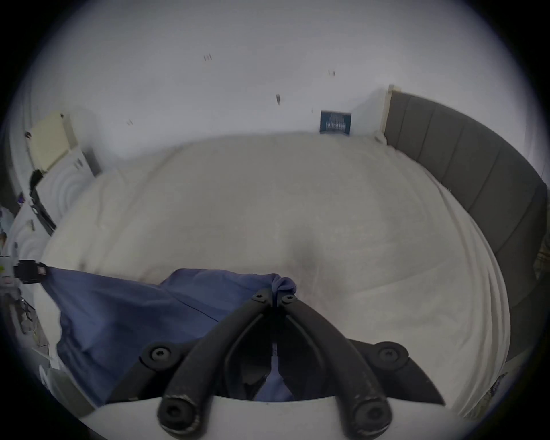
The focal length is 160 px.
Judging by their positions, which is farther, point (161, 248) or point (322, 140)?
point (322, 140)

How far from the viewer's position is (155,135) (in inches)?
29.82

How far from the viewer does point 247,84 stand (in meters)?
0.618

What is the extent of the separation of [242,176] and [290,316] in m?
0.417

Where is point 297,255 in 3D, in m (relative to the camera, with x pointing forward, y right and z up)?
(0.263, 0.037, -0.057)

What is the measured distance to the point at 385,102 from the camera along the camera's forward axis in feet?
1.944

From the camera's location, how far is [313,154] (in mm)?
529

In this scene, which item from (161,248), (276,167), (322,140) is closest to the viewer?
(161,248)

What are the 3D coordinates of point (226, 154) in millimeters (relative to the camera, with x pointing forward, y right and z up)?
(578, -186, 252)

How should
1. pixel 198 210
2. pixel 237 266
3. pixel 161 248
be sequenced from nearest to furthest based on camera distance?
pixel 237 266
pixel 161 248
pixel 198 210

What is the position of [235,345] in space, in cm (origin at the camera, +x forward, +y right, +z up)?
(5.4, -1.7, -5.2)

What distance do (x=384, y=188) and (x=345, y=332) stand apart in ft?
1.176

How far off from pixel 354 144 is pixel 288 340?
764 millimetres

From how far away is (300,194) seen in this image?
1.213ft

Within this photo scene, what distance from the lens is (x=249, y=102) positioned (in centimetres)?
68.9

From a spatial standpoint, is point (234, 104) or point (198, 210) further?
point (234, 104)

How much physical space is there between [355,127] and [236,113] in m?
0.660

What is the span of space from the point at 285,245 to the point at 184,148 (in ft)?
2.538

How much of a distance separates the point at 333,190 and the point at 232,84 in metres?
0.745

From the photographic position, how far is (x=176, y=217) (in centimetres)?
34.1

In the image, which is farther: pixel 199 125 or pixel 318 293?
pixel 199 125

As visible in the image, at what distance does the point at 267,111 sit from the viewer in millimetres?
725

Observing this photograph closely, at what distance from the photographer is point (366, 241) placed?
26.5 centimetres
